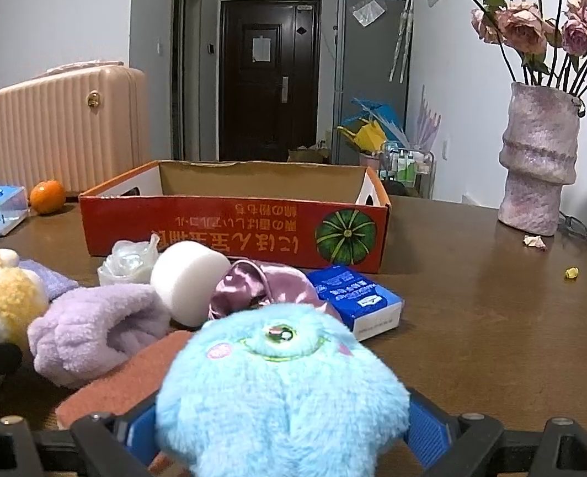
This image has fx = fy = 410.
Camera-wise, pixel [305, 364] or pixel [174, 76], which is closer? Answer: pixel [305, 364]
I want to know how far pixel [350, 349] is from pixel [185, 89]. Answer: 4.20 meters
Roughly how far is pixel [305, 364] from pixel [7, 22] in the actual scene? Answer: 3.81 meters
